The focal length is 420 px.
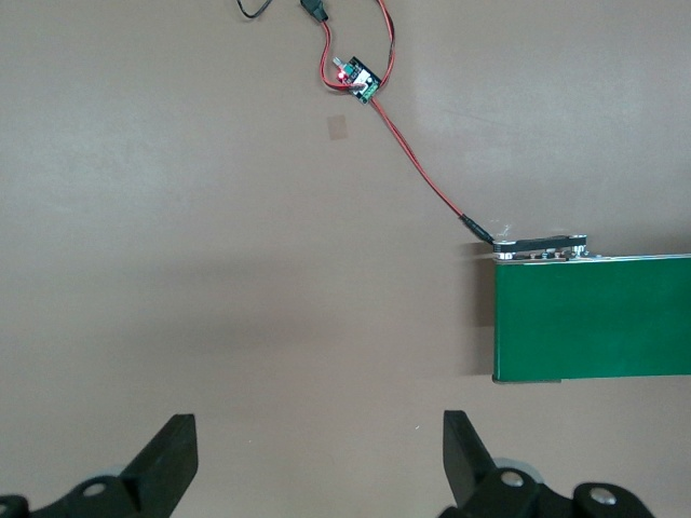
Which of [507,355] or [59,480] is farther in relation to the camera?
[59,480]

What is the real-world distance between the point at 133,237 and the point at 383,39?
42.7 centimetres

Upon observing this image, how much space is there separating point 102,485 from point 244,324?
19.65 inches

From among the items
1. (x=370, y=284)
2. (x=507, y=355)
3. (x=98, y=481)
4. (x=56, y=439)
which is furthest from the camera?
(x=56, y=439)

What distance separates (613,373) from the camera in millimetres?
509

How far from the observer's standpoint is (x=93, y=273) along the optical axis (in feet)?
1.94

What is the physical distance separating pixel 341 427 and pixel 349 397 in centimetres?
5.0

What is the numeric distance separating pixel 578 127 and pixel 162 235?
569mm

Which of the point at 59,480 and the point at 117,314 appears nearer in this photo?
the point at 117,314

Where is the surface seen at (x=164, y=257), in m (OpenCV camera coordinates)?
(-0.257, -0.009, 0.583)

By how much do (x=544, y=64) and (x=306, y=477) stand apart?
0.66 metres

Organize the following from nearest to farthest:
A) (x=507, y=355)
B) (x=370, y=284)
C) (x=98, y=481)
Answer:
(x=98, y=481) → (x=507, y=355) → (x=370, y=284)

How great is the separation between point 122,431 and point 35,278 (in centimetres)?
25.9

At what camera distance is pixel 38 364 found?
2.030ft

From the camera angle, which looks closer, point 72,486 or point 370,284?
point 370,284

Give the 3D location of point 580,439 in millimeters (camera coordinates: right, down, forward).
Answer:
(337, 256, 604)

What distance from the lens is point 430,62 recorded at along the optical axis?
1.719 feet

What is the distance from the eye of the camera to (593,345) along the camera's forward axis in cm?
50.6

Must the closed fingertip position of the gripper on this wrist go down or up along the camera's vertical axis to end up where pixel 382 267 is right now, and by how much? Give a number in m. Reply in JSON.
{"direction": "up", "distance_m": 0.058}

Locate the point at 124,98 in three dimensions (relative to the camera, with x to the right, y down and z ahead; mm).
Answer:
(-296, -218, 547)

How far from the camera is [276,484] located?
638 millimetres

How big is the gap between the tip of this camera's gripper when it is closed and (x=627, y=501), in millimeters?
102

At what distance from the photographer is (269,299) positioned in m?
0.59

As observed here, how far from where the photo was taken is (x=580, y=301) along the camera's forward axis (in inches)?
19.65

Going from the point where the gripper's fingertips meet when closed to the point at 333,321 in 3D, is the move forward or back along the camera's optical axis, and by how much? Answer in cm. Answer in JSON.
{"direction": "forward", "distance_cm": 42.4}

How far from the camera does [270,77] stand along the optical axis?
1.756 feet

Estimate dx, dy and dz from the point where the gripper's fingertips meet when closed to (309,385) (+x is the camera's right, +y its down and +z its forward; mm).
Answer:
(-47, 115, 443)
